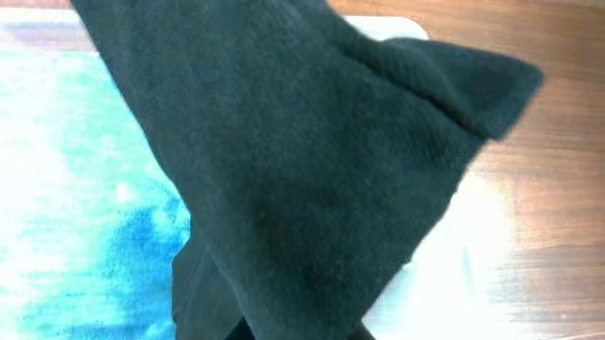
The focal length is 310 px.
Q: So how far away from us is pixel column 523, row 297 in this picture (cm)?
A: Estimated at 40.4cm.
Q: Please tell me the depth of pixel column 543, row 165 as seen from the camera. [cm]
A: 44.4cm from the camera.
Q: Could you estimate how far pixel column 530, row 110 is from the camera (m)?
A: Roughly 0.456m.
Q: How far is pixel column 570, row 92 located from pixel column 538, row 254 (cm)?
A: Close to 26.5cm.
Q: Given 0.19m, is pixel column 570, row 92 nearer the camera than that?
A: No
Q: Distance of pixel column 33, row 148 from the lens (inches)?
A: Maybe 7.8in.
